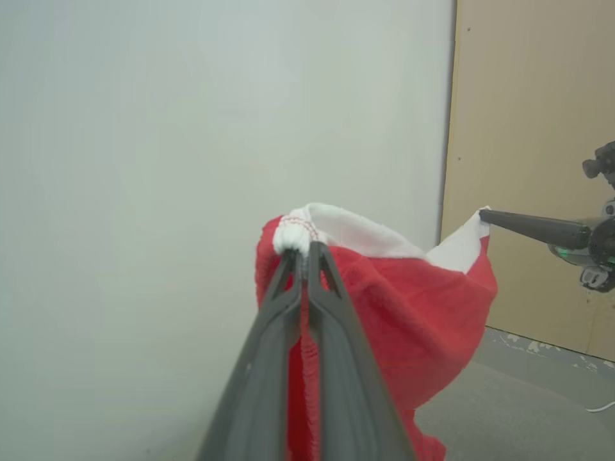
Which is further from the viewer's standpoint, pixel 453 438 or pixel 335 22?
pixel 335 22

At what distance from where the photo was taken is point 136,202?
52.2 cm

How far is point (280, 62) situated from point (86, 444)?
2.740ft

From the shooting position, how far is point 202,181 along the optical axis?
0.612 m

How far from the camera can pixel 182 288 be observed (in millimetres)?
589

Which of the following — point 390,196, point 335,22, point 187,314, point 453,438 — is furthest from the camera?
point 390,196

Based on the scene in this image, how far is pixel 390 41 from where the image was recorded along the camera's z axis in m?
1.073

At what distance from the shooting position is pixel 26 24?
1.311ft

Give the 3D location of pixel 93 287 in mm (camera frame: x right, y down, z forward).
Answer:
(-334, 90, 475)

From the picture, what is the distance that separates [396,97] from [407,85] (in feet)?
0.287

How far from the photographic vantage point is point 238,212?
677 millimetres

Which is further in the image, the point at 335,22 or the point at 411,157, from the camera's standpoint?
the point at 411,157

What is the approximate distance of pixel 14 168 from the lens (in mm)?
401

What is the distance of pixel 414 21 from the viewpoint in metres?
1.135

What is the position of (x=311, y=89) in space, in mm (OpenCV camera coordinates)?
(12, -359, 813)

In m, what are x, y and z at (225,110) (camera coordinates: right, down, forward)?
(-0.164, -0.242, 0.636)

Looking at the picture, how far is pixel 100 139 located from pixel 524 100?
121.0cm

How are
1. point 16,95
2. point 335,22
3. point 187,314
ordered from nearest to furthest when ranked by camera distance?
1. point 16,95
2. point 187,314
3. point 335,22

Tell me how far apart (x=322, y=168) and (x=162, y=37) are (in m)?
0.474

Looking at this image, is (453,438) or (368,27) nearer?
(453,438)

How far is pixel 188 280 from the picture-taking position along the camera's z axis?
1.956 ft

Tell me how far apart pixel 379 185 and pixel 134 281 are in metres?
0.827

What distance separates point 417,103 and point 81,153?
3.724ft
